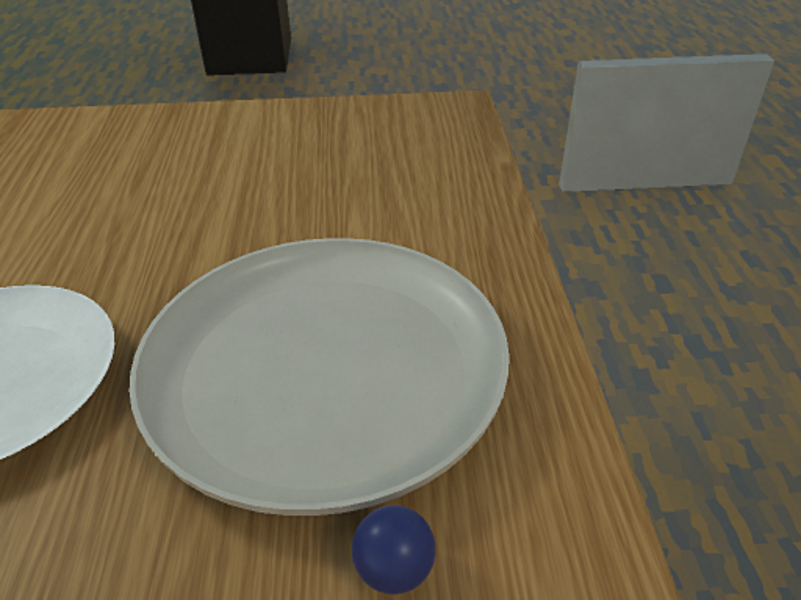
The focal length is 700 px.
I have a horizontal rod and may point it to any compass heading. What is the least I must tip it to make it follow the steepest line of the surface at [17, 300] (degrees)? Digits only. 30
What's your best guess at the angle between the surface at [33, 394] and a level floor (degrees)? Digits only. 0
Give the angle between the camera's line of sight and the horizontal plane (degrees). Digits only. 41
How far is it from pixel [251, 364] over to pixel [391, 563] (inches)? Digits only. 7
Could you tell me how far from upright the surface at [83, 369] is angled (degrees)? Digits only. 68
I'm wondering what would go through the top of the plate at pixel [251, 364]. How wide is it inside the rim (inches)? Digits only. 9
